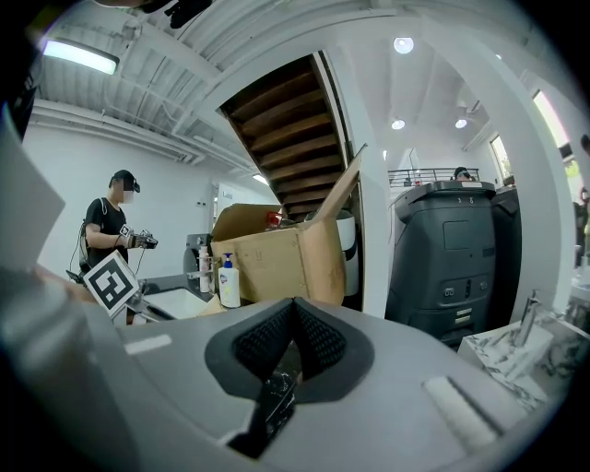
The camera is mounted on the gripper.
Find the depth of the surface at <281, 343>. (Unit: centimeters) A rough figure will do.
Around 9 cm.

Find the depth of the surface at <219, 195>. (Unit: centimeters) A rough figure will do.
Around 267 cm.

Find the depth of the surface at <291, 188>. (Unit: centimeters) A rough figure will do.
Around 224 cm.

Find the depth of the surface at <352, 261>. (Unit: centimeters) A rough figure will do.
Around 123 cm.

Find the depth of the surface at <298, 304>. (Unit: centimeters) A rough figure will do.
Around 10 cm.

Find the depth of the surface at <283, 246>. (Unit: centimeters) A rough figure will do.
Around 40 cm.

